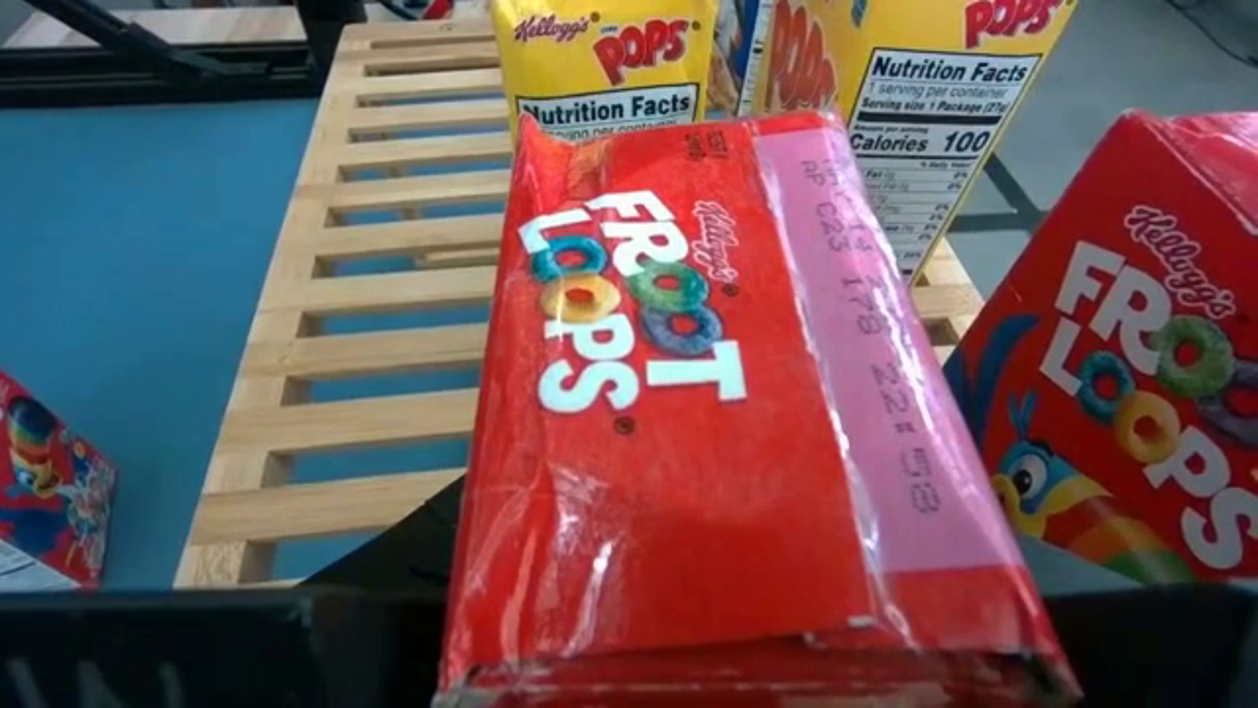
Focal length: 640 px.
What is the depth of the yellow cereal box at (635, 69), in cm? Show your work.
True size ≈ 3.9 cm
Endpoints: (502, 69), (708, 69)
Apparent size = 708 − 502 = 206 px
Distance = focal length × true size / apparent size = 640 × 3.9 / 206 = 12.1 cm
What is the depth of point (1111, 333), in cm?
9.1
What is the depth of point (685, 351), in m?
0.064
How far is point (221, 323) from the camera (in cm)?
43.1
